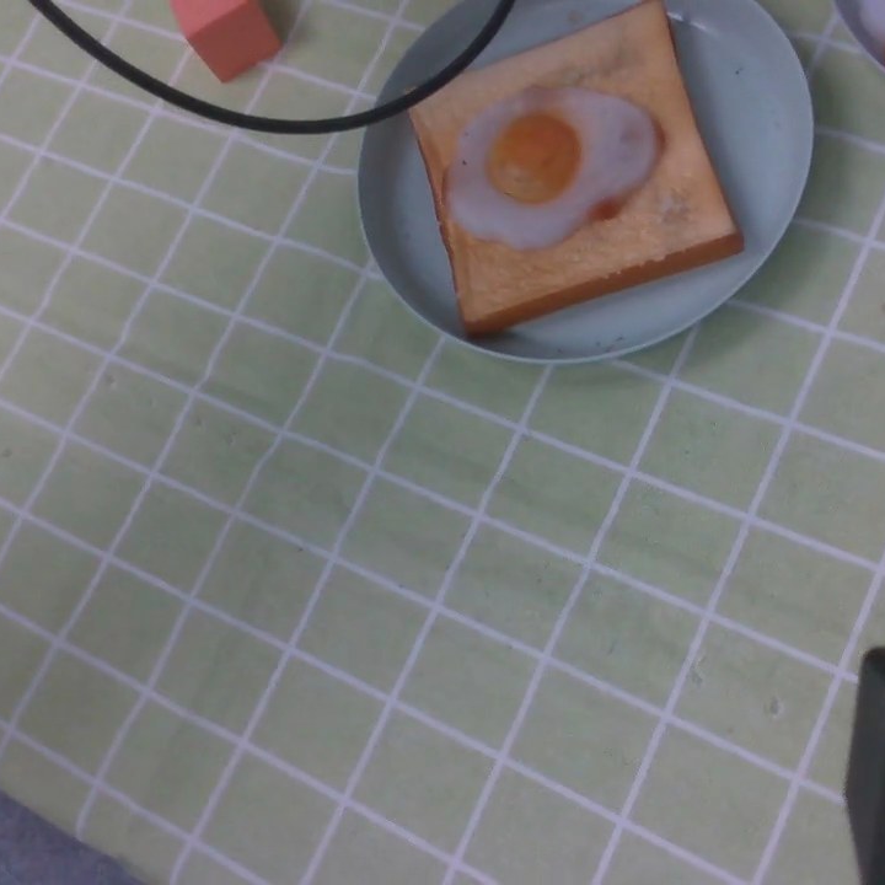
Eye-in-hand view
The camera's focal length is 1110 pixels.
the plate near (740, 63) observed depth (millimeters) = 464
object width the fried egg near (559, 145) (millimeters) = 89
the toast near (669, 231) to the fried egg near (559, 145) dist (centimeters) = 6.1
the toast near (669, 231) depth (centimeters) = 43.5
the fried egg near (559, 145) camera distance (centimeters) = 45.6
